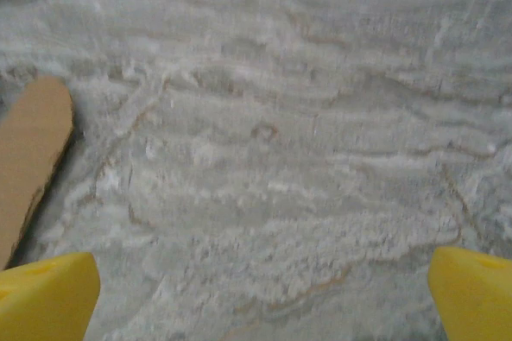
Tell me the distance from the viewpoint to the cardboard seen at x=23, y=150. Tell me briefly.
Approximately 0.191 meters.

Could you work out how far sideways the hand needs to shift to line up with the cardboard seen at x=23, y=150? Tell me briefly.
Maybe 0.136 meters to the left.

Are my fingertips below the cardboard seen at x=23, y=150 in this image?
Yes.

